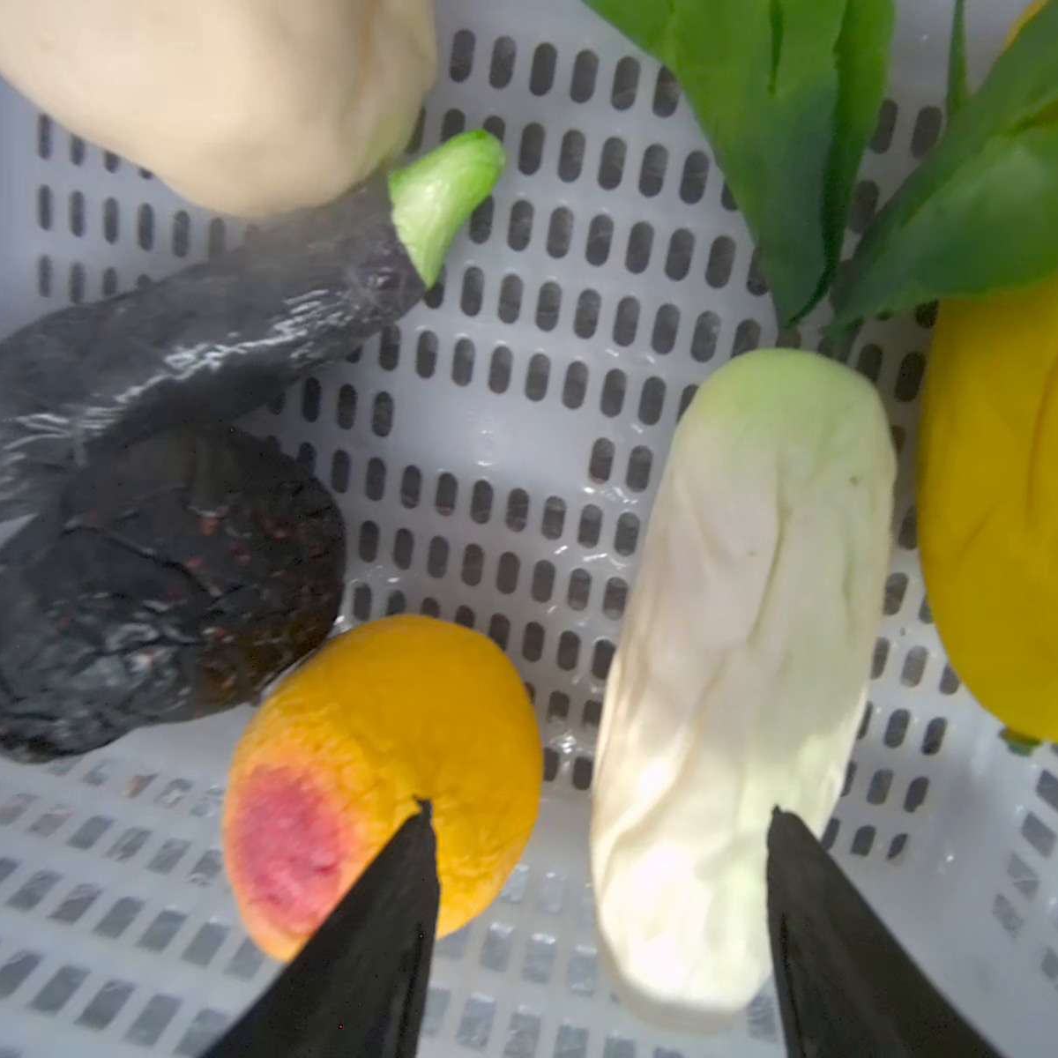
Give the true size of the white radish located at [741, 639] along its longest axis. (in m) About 0.120 m
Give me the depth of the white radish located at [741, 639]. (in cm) About 10.6 cm
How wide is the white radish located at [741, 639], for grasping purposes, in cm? About 4.9 cm
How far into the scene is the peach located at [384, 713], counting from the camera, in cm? About 11.0 cm
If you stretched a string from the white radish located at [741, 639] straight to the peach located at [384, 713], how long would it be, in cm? About 6.7 cm
